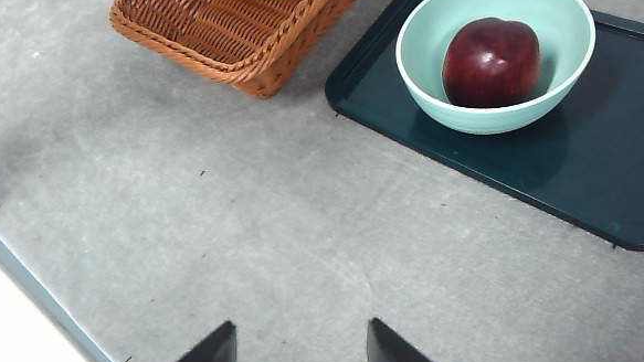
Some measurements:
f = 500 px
fingertip-to-plum distance:
10.3 inches
